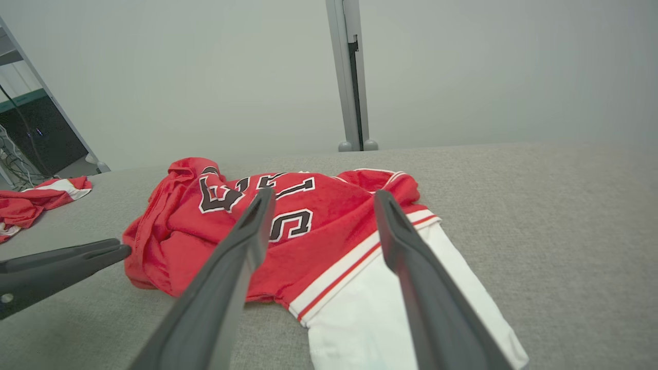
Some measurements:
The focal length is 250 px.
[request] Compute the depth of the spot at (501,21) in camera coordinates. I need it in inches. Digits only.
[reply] 18.9
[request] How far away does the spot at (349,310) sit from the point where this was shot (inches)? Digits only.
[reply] 7.0
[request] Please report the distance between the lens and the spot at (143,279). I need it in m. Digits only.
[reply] 0.222
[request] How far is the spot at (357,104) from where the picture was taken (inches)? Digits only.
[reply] 26.0
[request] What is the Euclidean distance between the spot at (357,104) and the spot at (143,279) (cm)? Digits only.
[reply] 58.2
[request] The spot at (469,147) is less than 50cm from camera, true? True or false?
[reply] True
